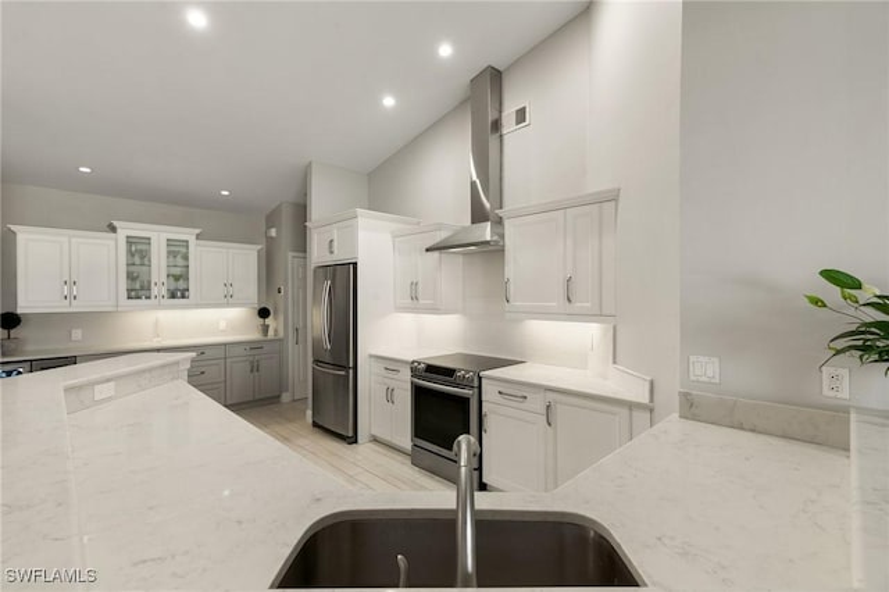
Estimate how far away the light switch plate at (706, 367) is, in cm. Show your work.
Opposite edges: (688, 369), (720, 369)
Actual span ≈ 13.1 cm
Apparent span = 720 - 688 = 32 px
Focal length ≈ 380 px
Depth = focal length * actual span / apparent span = 380 * 13.1 / 32 = 155.6 cm
